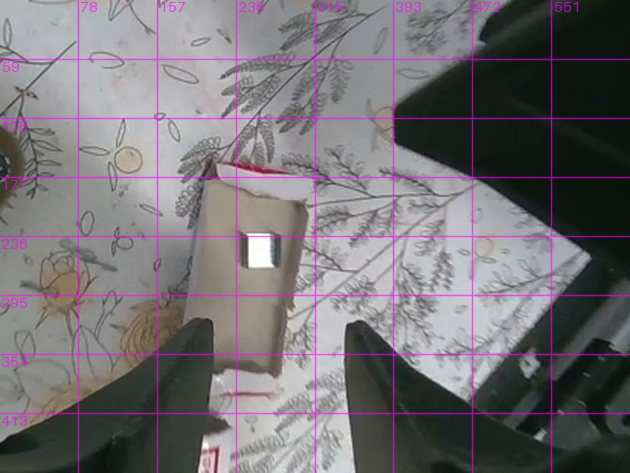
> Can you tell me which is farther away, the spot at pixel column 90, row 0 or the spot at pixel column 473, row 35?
the spot at pixel column 473, row 35
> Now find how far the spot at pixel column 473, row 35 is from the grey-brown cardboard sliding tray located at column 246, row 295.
about 0.140 m
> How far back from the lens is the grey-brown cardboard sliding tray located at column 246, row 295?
about 0.218 m
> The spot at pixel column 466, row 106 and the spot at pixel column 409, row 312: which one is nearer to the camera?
the spot at pixel column 466, row 106
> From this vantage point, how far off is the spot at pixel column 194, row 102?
about 0.209 m
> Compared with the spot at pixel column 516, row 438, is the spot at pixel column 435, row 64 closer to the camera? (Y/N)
N
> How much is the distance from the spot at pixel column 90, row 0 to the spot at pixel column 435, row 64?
about 0.131 m
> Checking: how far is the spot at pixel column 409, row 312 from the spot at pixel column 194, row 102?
about 0.118 m
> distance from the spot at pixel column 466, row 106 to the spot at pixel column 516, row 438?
about 0.080 m
